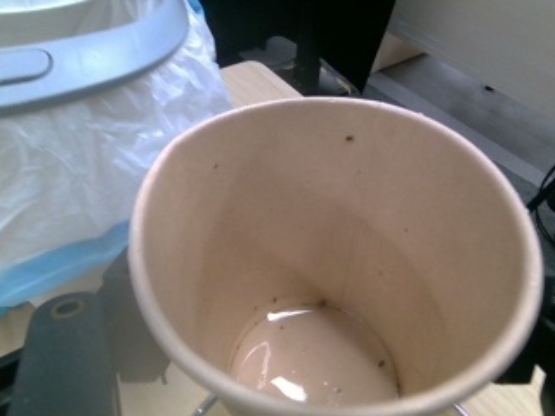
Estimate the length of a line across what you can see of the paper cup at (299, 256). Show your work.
Actual span: about 7.4 cm
Edge pixels: (129, 256), (540, 256)
Apparent span = 540 - 129 = 411 px
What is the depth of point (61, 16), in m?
0.284
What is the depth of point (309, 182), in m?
0.126
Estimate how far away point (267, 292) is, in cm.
16.3
